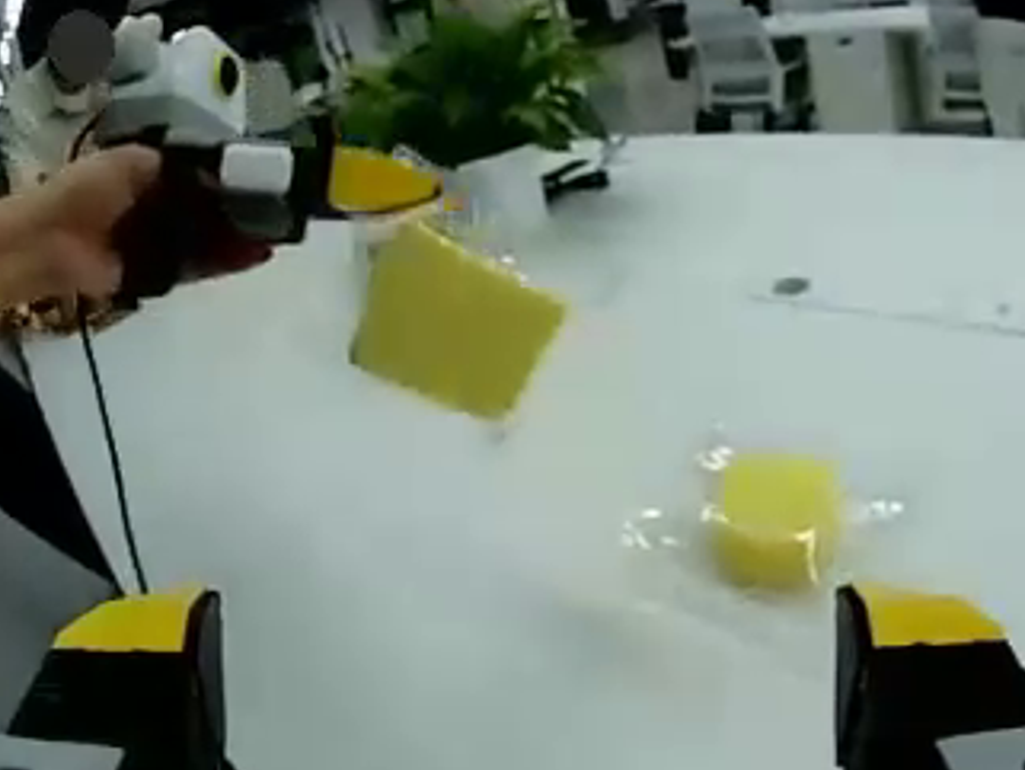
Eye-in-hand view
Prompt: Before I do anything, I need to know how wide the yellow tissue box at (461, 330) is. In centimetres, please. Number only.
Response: 8.3

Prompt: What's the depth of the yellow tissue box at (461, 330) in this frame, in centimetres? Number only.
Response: 29.9

